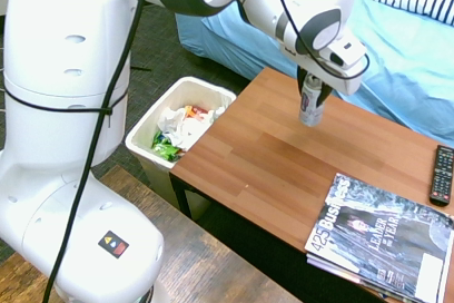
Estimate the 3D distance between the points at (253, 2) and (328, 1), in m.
0.13
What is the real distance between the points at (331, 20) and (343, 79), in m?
0.17
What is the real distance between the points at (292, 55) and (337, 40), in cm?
14.3
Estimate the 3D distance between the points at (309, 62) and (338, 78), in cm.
7.6
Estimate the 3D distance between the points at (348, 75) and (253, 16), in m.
0.22
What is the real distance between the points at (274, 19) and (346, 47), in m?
0.17
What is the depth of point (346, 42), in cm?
86.3
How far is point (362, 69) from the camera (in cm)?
88.4
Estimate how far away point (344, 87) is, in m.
0.90
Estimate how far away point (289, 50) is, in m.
0.97
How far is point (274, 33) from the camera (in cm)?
78.2
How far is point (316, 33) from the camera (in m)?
0.75
